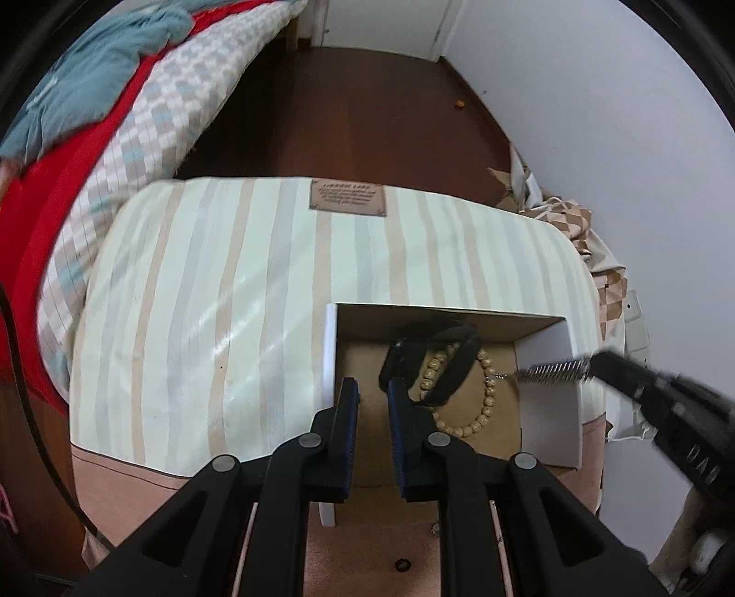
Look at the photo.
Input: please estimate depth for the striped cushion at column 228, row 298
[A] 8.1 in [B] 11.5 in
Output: A
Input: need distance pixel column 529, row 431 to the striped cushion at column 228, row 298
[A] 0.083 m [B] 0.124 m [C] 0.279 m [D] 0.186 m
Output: C
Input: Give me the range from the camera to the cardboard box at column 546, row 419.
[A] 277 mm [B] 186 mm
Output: B
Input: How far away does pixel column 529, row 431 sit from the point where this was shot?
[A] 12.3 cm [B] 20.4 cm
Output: B
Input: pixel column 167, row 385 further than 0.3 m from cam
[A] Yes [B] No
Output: B
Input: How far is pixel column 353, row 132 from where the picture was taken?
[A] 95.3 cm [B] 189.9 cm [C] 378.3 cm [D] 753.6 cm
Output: A
